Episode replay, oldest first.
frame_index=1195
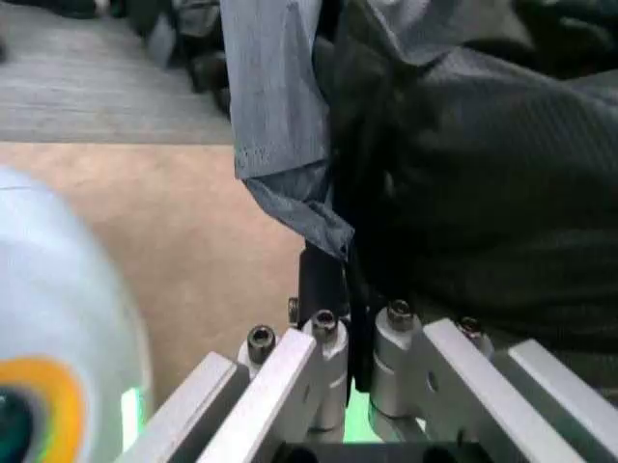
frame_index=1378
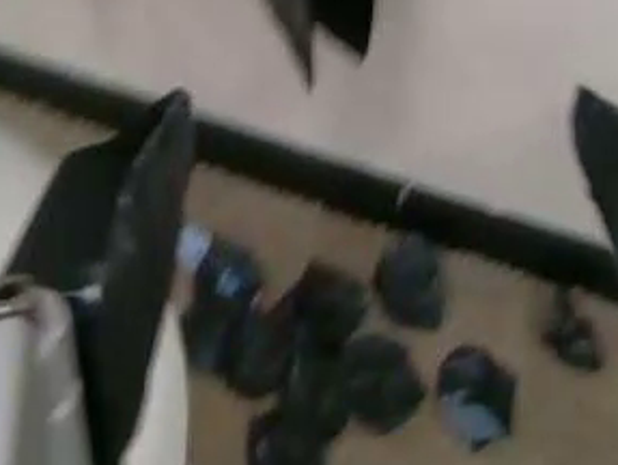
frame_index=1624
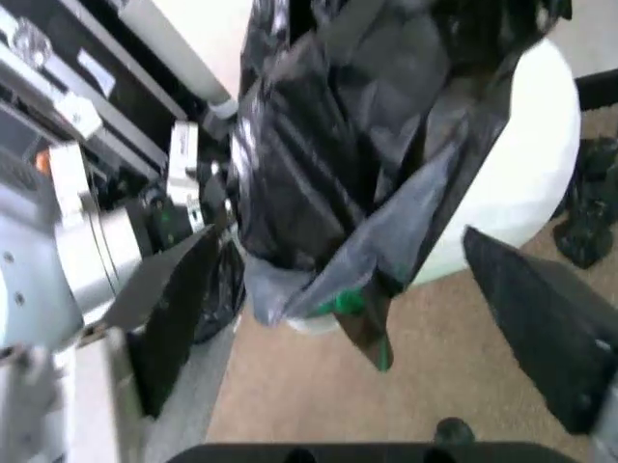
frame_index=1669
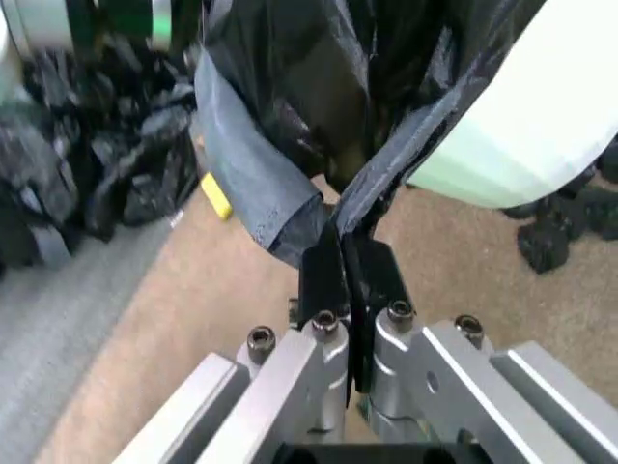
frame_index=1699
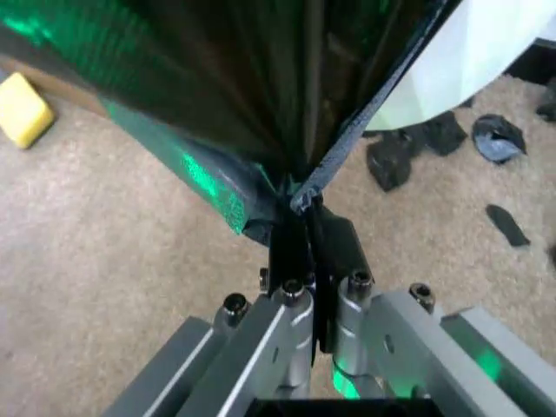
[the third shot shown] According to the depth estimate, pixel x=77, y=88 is 95.9 centimeters from the camera.
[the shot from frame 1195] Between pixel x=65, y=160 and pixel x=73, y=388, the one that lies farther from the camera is pixel x=65, y=160.
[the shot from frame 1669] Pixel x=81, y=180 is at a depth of 79.5 centimeters.
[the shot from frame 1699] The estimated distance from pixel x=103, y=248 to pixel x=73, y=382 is 13.5 centimeters.
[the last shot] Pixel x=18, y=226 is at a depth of 43.6 centimeters.
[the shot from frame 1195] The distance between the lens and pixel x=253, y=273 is 57.5 centimeters.
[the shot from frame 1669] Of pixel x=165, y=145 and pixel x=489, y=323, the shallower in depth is pixel x=489, y=323.
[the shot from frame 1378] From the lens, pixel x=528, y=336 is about 61.5 centimeters away.
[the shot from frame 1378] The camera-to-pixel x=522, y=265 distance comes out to 62.4 centimeters.
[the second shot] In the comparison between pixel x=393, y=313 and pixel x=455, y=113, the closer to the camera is pixel x=455, y=113.
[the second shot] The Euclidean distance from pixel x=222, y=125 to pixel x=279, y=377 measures 18.3 centimeters.
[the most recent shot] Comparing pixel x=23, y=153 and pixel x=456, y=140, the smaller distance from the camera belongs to pixel x=456, y=140.
